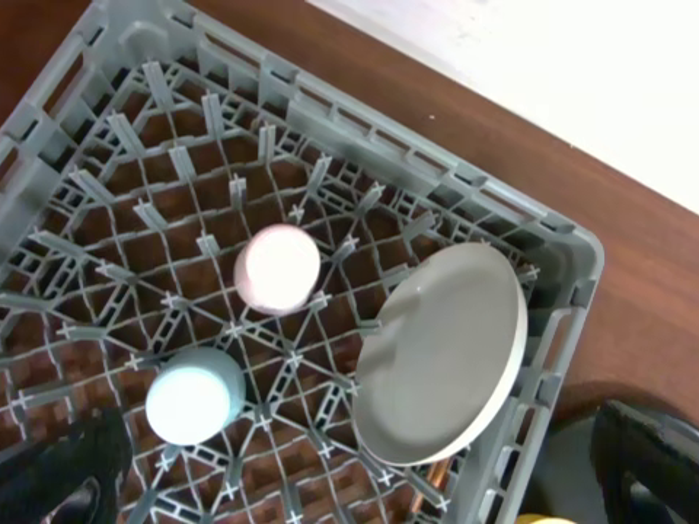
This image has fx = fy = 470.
- the spot at x=546, y=437 camera distance (millimeters): 497
- the rack at x=70, y=118 camera distance (millimeters): 412
- the spot at x=309, y=270 depth estimate (millimeters): 368
